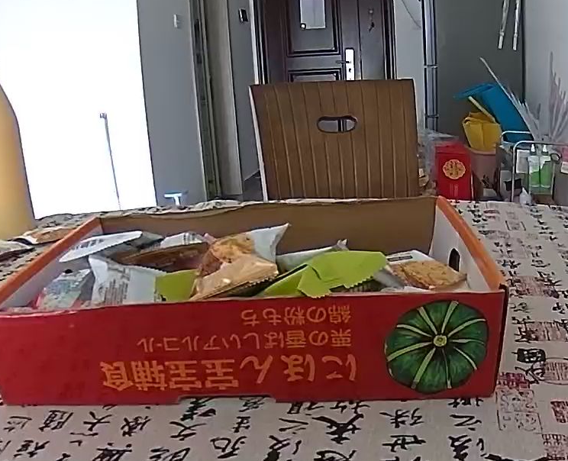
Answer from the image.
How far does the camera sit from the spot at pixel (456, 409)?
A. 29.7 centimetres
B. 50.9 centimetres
A
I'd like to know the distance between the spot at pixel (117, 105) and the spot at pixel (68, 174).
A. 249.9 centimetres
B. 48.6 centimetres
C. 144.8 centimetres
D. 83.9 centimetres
B
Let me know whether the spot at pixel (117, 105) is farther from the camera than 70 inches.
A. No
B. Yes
B
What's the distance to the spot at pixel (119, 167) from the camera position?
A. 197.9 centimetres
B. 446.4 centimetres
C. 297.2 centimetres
C
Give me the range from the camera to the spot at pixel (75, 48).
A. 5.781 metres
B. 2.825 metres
B
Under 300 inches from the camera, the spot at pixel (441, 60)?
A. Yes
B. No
A
